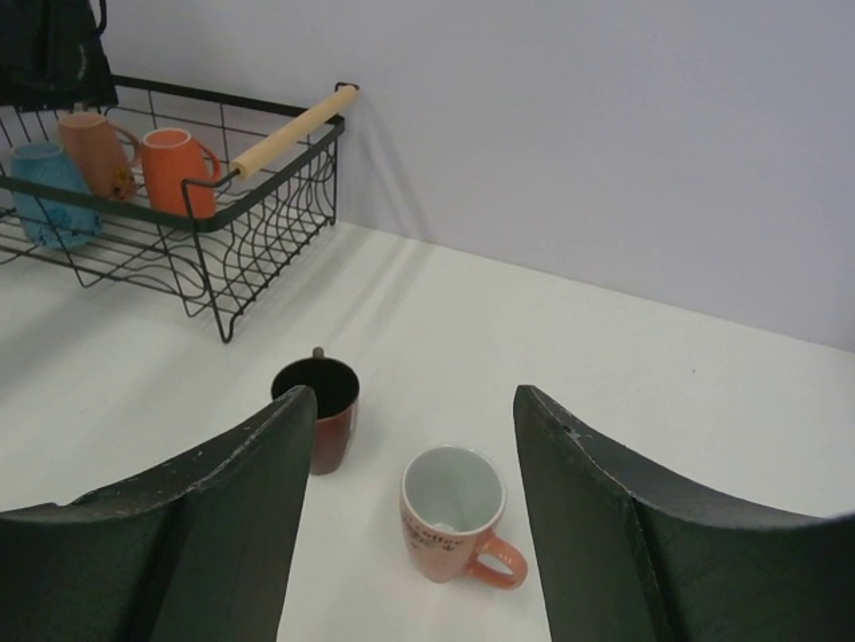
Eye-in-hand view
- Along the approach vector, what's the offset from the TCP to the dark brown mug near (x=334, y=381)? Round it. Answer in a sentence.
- The fingertips would draw level with the dark brown mug near (x=334, y=381) after a forward move of 16cm.
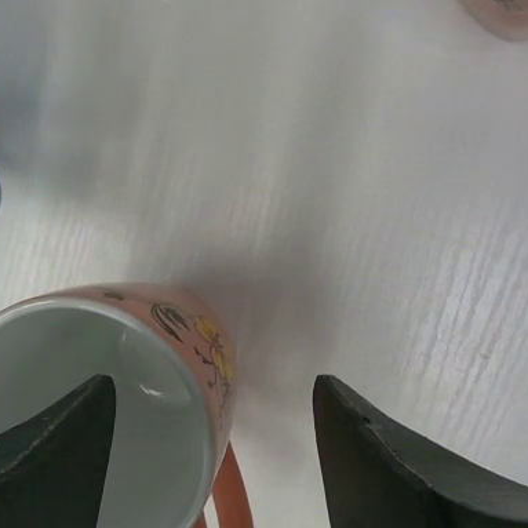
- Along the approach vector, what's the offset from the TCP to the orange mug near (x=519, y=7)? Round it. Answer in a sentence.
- The fingertips would draw level with the orange mug near (x=519, y=7) after a forward move of 9cm.
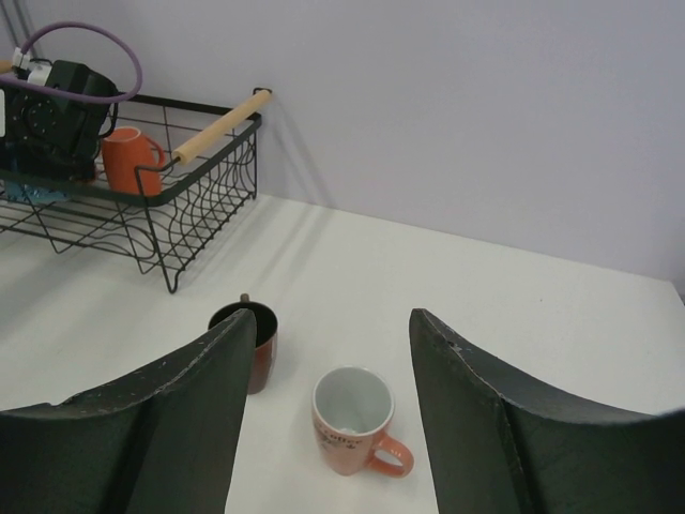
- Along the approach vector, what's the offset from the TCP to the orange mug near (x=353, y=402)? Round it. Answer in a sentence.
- The fingertips would draw level with the orange mug near (x=353, y=402) after a forward move of 7cm.
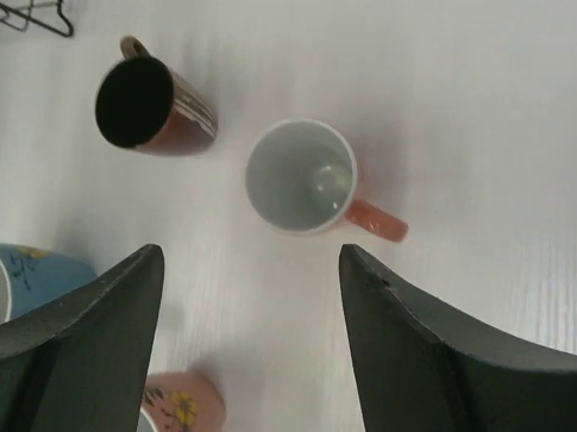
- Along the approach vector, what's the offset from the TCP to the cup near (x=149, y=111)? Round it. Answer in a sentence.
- The fingertips would draw level with the cup near (x=149, y=111) after a forward move of 20cm.
